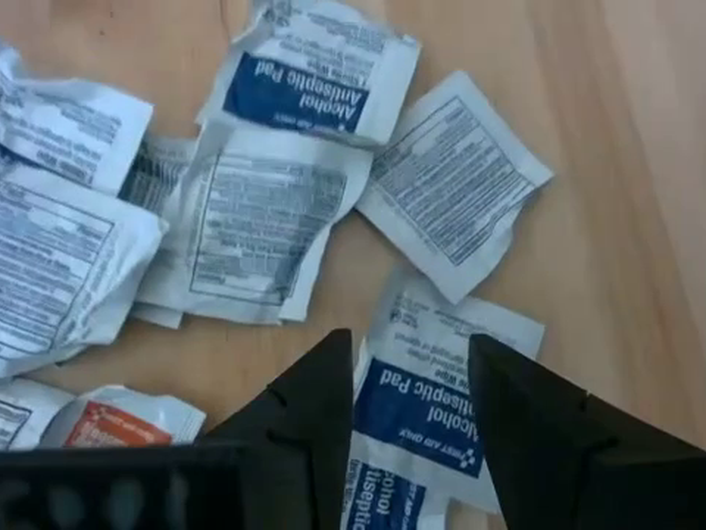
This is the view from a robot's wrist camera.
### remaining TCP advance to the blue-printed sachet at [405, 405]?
0.5 cm

